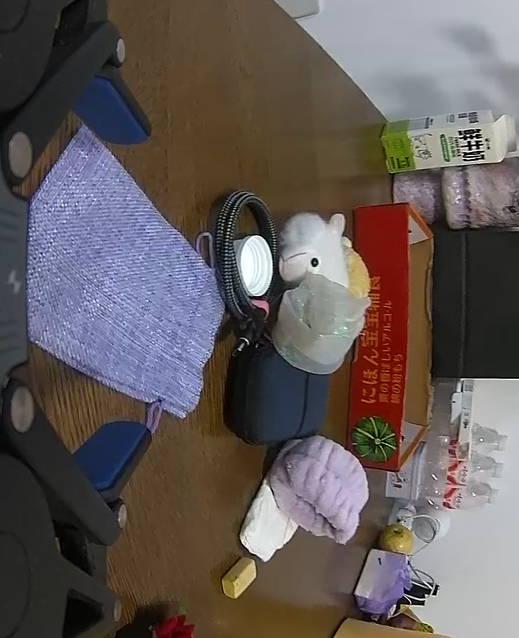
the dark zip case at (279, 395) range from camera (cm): 30
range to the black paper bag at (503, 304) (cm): 65
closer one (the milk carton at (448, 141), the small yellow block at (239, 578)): small yellow block
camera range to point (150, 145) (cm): 22
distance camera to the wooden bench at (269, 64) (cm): 33
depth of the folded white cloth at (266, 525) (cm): 33
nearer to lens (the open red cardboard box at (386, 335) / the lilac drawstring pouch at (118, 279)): lilac drawstring pouch
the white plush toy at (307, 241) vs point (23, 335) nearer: point (23, 335)
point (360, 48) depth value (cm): 81
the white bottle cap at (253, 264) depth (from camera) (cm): 29
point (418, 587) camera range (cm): 84
